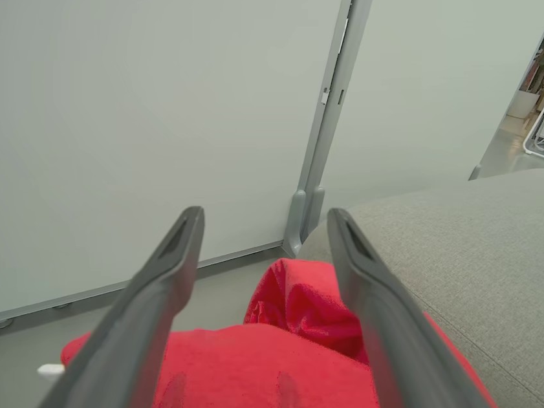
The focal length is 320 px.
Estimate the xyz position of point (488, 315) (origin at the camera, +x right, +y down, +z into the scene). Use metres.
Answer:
(0.259, 0.133, 0.383)

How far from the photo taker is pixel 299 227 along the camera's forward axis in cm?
87.2

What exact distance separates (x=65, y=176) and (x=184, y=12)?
1.043 feet

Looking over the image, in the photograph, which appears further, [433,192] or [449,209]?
[433,192]

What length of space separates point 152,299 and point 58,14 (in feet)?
1.55

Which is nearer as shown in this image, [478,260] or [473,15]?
[478,260]

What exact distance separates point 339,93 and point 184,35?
389 mm

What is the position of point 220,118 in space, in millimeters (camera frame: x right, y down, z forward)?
(-97, -165, 596)

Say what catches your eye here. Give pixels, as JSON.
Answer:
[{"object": "red fabric", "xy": [243, 378]}]

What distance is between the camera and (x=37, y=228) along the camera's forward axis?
0.50 m

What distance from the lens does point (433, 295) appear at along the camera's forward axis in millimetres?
413

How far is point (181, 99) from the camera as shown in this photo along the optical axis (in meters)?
0.53

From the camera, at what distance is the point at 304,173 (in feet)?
2.66

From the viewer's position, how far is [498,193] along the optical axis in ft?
2.25

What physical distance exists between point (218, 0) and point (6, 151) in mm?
390

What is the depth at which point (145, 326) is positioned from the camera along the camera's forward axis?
0.223ft

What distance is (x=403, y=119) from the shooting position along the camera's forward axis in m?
0.90

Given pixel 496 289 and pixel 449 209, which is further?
pixel 449 209
